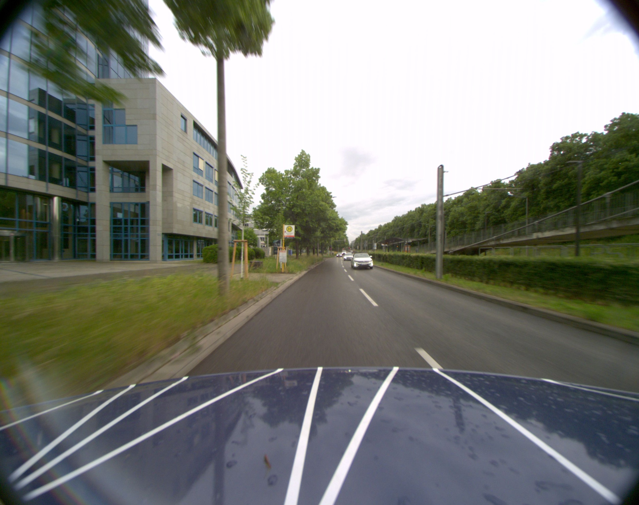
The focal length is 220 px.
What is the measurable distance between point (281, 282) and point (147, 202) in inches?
912

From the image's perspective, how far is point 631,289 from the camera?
5.35 meters

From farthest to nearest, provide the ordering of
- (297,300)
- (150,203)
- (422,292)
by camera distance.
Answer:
1. (150,203)
2. (422,292)
3. (297,300)

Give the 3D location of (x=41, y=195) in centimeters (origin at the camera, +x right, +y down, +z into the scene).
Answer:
(-2783, -590, 2238)

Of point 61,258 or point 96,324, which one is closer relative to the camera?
point 96,324

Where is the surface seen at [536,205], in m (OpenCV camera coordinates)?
(39.10, -9.00, 40.68)

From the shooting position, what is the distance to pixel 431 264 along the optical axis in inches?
596

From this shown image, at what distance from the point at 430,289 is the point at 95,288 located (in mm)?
11142

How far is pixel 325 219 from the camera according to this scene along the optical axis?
79.7 ft

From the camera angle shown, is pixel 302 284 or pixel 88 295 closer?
pixel 88 295

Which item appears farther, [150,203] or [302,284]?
[150,203]

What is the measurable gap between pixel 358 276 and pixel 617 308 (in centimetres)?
1163

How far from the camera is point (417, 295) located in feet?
28.7

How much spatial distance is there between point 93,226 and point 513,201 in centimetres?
6851

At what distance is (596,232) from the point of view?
11622 mm

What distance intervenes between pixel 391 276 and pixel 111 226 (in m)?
30.7

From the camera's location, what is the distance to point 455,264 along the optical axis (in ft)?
39.7

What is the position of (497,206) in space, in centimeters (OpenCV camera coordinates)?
(3803, -1055, 4834)

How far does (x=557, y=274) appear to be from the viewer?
678cm

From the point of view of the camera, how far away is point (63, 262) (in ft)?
71.1

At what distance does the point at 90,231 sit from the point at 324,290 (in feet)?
101

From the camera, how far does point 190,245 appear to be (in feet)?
97.4

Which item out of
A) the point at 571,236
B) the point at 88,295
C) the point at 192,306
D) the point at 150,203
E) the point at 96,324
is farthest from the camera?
the point at 150,203
